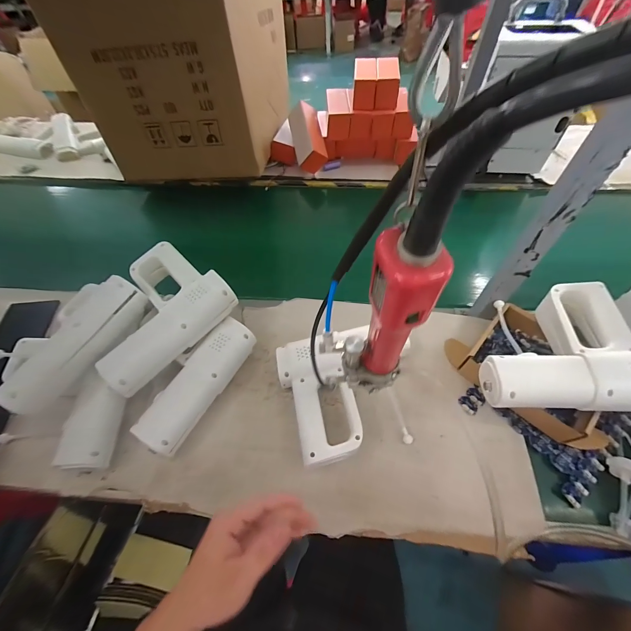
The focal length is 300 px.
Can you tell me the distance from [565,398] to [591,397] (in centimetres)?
2.6

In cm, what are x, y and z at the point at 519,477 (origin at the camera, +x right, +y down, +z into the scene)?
(27.3, 21.7, 40.0)

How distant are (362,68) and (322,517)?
40.84 inches

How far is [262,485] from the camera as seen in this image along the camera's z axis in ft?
1.385

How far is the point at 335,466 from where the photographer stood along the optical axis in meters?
0.424

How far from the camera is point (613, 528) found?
36.9 centimetres

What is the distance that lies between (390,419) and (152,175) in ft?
2.838

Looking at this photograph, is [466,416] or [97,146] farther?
[97,146]

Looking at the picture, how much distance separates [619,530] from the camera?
36.2 centimetres

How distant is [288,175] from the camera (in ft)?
2.833

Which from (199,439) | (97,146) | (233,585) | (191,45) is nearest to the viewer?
(233,585)

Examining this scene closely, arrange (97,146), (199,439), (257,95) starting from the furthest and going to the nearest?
(97,146), (257,95), (199,439)

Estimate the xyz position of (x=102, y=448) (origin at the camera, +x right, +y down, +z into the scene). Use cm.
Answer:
(-28.6, 17.8, 40.1)

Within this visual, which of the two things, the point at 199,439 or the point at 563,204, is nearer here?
the point at 563,204

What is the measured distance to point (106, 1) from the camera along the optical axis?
24.50 inches

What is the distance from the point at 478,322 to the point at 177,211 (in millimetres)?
826

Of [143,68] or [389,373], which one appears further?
[143,68]

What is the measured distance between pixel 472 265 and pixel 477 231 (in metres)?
0.110

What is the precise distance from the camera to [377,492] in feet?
1.375

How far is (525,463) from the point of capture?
1.346 ft

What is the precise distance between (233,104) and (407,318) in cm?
70.6

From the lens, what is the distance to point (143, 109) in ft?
2.282

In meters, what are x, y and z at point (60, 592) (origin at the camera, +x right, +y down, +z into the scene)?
(-0.616, 0.668, 0.721)
